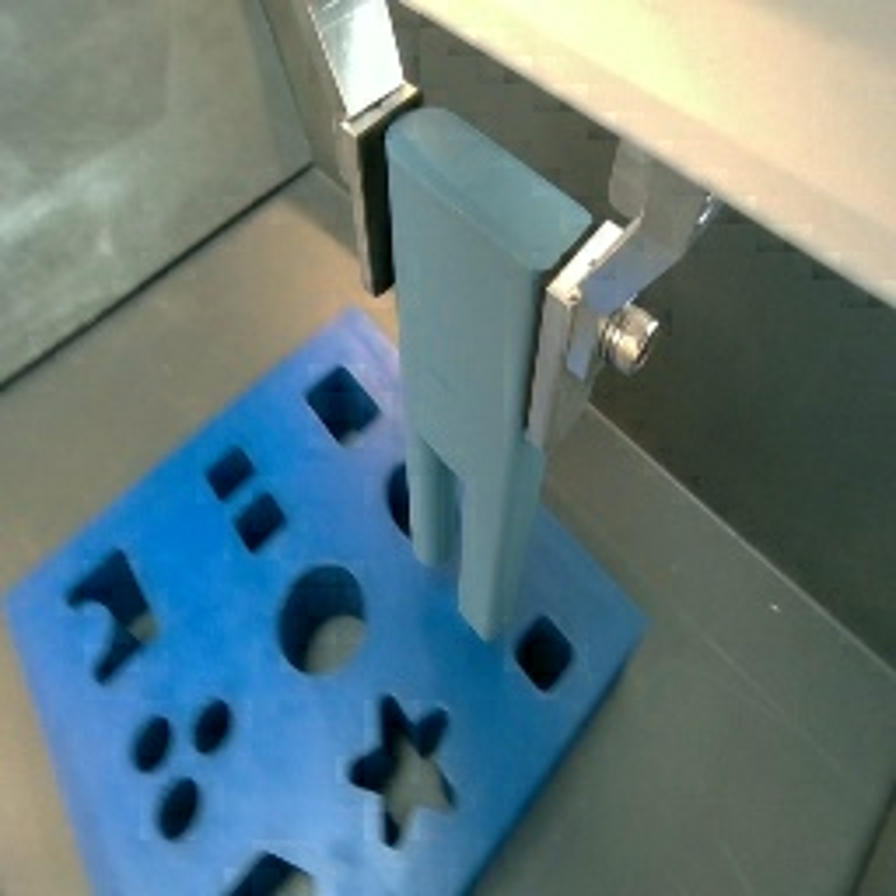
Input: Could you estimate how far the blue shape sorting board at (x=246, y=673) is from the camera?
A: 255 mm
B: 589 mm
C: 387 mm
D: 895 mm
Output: A
